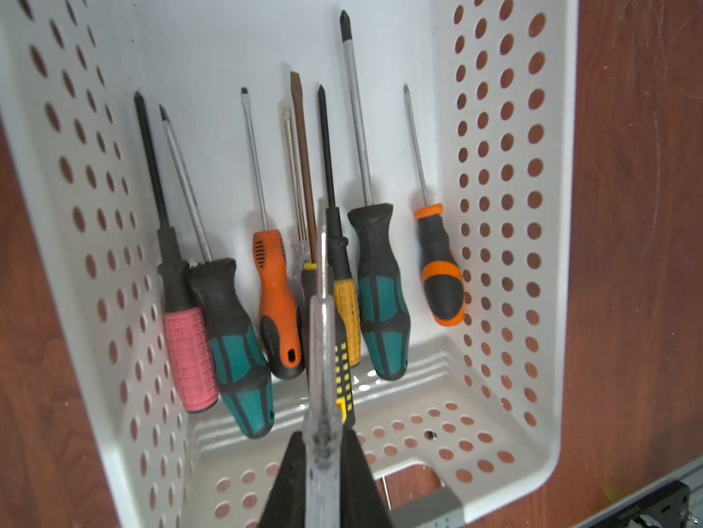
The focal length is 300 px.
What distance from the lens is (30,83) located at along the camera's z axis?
79 millimetres

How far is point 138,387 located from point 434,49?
0.24 m

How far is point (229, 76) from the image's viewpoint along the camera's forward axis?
16.2 cm

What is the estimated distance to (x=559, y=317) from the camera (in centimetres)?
16.2

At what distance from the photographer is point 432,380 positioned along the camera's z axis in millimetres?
240

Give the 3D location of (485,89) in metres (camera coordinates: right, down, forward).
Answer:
(0.076, -0.093, 0.180)

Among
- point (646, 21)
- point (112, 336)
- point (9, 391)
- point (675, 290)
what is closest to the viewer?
point (112, 336)

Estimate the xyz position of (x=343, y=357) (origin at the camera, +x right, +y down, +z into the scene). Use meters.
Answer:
(-0.005, 0.050, 0.168)

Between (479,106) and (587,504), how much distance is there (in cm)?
41.6

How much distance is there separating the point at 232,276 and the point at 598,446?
0.41 metres

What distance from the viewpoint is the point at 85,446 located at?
0.524ft

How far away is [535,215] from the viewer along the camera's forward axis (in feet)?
0.53

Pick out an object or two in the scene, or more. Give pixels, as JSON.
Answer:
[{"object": "clear-handled screwdriver", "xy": [321, 365]}]

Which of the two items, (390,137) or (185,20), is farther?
(390,137)

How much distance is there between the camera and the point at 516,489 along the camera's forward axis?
0.17 metres

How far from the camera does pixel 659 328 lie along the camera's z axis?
0.34 meters

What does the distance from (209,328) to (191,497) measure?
0.09 m

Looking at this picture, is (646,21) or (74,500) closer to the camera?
(74,500)
